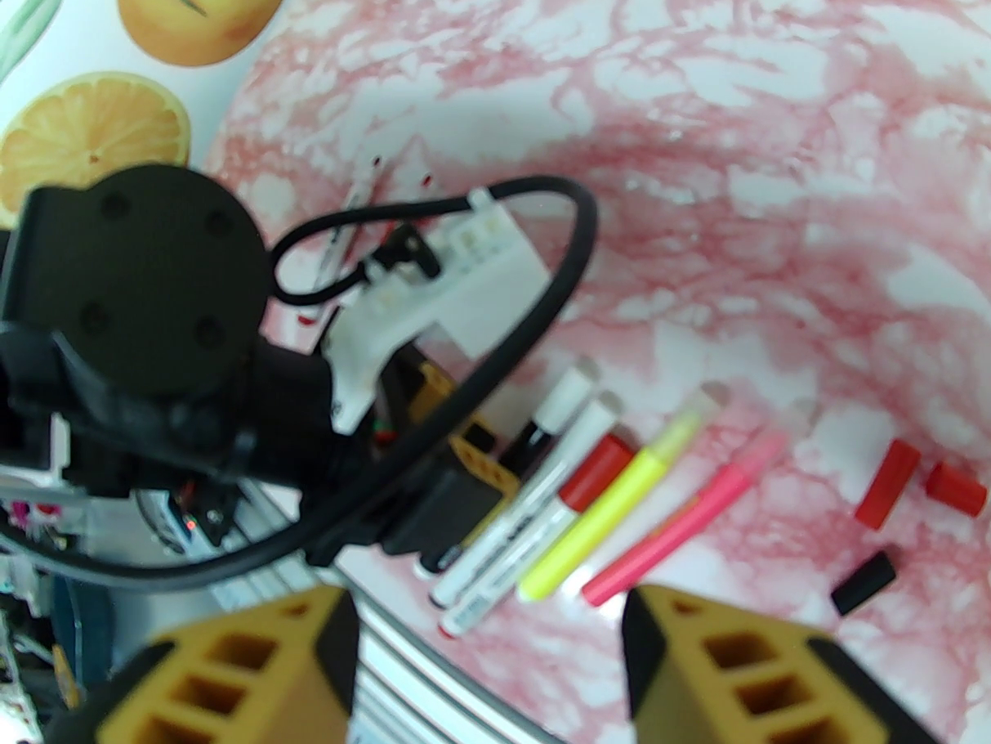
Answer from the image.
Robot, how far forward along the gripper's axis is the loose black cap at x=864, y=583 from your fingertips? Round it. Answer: approx. 2 inches
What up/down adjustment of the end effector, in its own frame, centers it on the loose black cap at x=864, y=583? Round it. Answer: down 3 inches
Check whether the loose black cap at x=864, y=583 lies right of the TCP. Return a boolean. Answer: true
